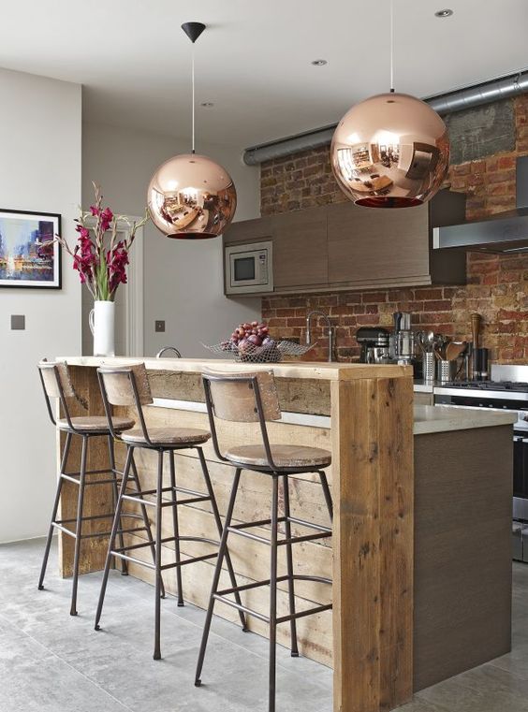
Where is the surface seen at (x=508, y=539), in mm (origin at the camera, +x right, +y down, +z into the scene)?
(920, 689, 2982)

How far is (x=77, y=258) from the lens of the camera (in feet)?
13.5

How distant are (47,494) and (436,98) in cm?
356

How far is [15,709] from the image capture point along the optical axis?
258 cm

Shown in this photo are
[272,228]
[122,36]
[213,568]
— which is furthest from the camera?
[272,228]

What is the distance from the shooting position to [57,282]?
16.2ft

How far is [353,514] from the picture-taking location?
2.50 metres

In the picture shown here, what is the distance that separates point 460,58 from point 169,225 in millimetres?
2135

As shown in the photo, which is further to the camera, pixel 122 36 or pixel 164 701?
pixel 122 36

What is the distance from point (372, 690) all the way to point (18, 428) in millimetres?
2981

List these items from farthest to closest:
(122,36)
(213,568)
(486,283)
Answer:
(486,283) → (122,36) → (213,568)

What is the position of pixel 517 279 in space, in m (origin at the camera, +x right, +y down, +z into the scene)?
(1.58, -0.48, 4.96)

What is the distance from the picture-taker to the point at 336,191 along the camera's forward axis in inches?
241

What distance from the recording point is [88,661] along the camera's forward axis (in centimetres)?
296

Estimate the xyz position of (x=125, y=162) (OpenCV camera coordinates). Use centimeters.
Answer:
(-104, -147, 600)

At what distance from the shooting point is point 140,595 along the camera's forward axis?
3.72 meters

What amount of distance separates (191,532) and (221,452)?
467 mm

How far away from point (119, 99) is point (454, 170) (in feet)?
7.51

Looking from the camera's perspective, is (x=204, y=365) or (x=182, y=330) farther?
(x=182, y=330)

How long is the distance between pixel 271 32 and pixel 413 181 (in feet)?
6.45

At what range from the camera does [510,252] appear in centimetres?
492

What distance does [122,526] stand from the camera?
166 inches

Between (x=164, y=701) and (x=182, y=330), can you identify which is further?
(x=182, y=330)
